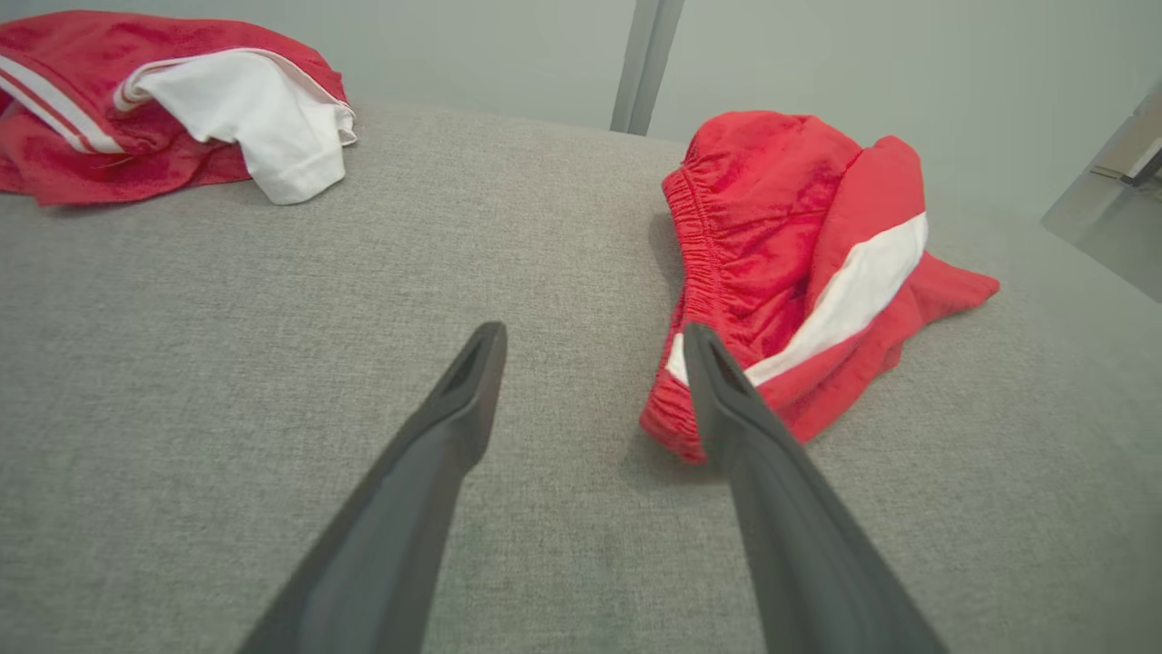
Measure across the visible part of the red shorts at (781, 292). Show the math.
Actual size: about 14.9 cm
Endpoints: (680, 164), (861, 393)
Apparent size = sqrt((861 - 680)^2 + (393 - 164)^2) = 292 px
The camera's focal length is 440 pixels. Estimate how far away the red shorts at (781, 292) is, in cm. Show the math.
Depth = focal length * actual size / apparent size = 440 * 14.9 / 292 = 22.5 cm
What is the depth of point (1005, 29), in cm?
68.5
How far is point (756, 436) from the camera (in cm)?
7.2
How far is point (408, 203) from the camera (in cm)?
26.0
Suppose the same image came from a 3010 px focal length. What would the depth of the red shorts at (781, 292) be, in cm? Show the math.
Depth = focal length * actual size / apparent size = 3010 * 14.9 / 292 = 153.6 cm
